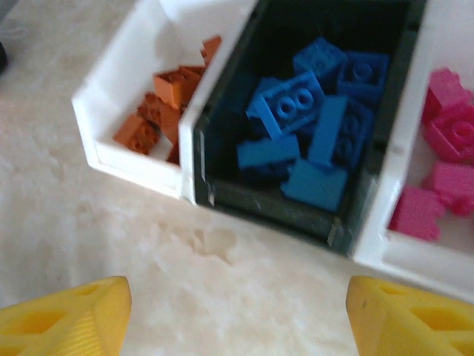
* **the blue brick near x=363, y=74 offset from fingertips along pointing direction (centimetres):** 16
* **TCP lateral offset to the blue lego near x=289, y=105 (centimetres; positive means right):** +4
* **TCP lateral offset to the pink lego near x=452, y=181 (centimetres; use signs: + is right):** +14
* **in-plane offset from the tool axis to the blue brick near x=363, y=74 (centimetres; use signs: + is right and down):** (+10, -5)
* **the pink lego near x=452, y=181 along-axis offset from fingertips (centimetres):** 10
* **the blue lego near x=289, y=105 approach depth from the jaw tips (centimetres):** 15
* **Image up/down needed from the gripper's centerline for the blue lego near x=289, y=105:** up
